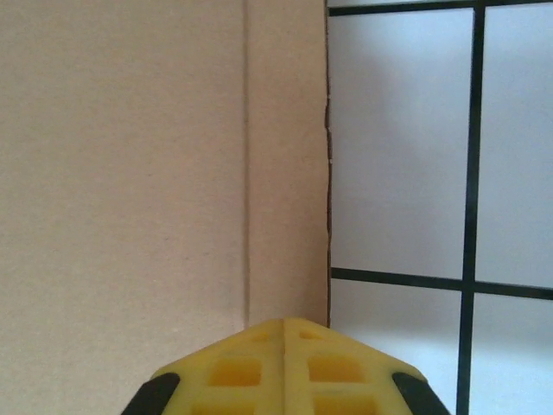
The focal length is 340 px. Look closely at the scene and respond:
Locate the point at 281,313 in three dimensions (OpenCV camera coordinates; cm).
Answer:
(0.2, 3.7, 12.4)

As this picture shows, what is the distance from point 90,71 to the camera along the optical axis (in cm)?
15.2

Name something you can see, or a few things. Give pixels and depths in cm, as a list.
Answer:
- paper box (121, 173): 14.5 cm
- table (397, 147): 12.3 cm

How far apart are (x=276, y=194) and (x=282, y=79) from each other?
0.044m

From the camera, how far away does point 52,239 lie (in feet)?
0.497

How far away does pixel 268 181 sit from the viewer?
0.421ft

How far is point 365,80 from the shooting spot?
0.127 m

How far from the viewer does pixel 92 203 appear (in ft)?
0.483

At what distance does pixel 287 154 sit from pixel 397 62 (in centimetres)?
5.3

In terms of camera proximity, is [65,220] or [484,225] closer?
[484,225]

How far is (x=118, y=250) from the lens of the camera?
0.469 feet

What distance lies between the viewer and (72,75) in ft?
0.504

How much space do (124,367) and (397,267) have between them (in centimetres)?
11.6

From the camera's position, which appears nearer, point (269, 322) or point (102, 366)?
point (269, 322)

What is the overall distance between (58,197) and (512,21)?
0.193m

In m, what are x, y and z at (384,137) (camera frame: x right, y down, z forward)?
(0.040, -0.027, 0.124)

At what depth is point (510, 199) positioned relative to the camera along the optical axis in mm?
114

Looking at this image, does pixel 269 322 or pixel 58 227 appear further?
pixel 58 227
